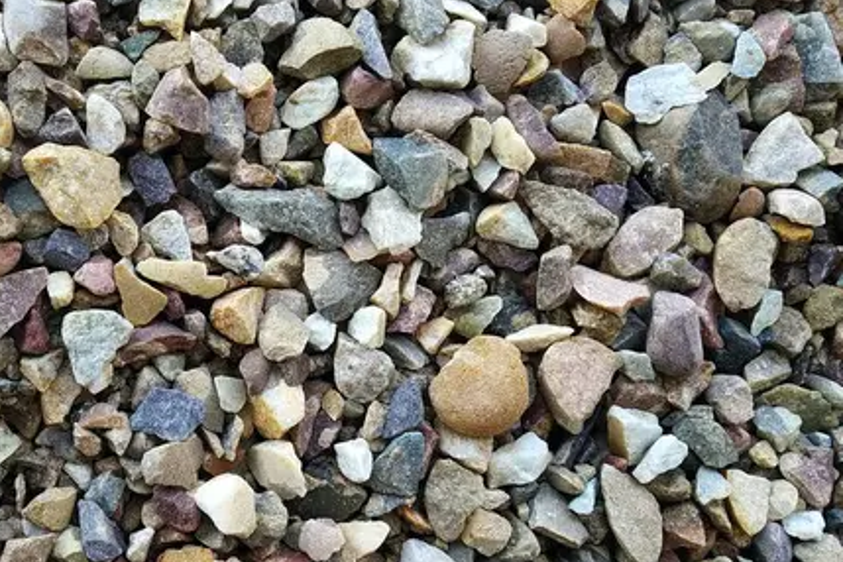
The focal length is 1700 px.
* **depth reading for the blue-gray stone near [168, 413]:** 0.45 m
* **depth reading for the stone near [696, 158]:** 0.49 m
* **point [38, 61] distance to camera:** 0.45 m
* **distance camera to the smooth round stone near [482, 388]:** 0.46 m
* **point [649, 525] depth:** 0.47 m
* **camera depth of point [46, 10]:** 0.45 m
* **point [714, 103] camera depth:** 0.49 m
